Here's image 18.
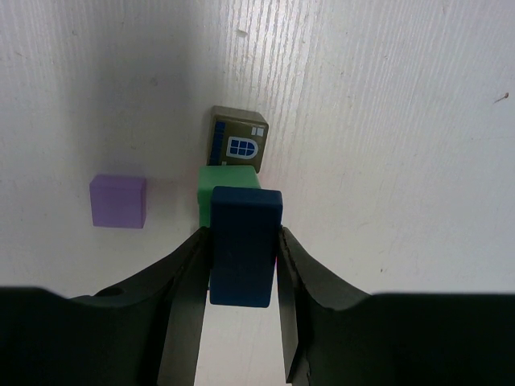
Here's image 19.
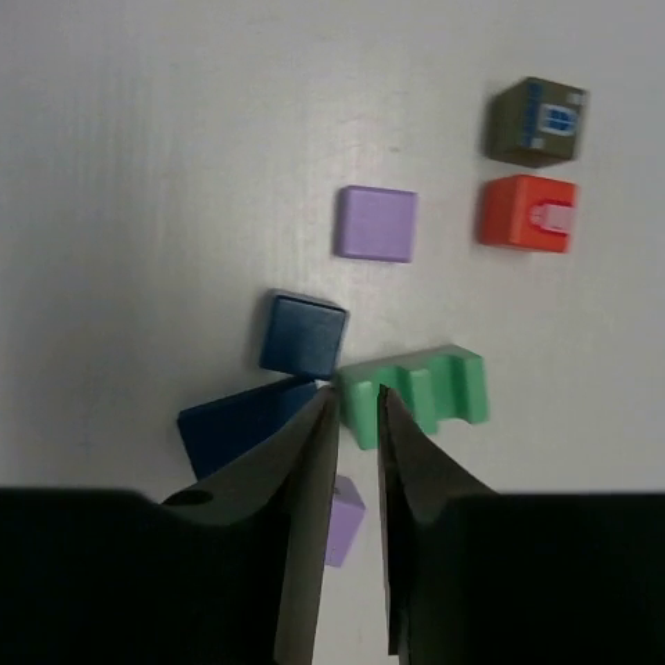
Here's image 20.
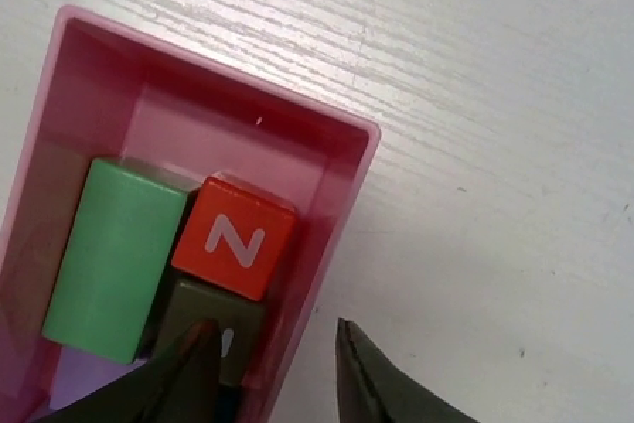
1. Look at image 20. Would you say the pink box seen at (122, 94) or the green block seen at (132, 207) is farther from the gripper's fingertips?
The pink box
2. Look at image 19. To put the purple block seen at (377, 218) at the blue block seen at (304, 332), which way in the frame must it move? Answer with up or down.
Down
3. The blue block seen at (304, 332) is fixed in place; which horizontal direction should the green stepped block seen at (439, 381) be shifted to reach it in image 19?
Left
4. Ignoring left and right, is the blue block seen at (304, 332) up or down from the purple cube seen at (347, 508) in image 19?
Up
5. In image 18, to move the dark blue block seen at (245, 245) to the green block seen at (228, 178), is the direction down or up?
Up
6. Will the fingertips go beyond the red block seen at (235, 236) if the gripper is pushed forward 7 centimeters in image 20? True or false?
True
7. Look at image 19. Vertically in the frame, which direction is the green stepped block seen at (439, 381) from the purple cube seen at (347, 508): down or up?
Up
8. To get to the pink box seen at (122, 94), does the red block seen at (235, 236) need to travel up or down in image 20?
Up
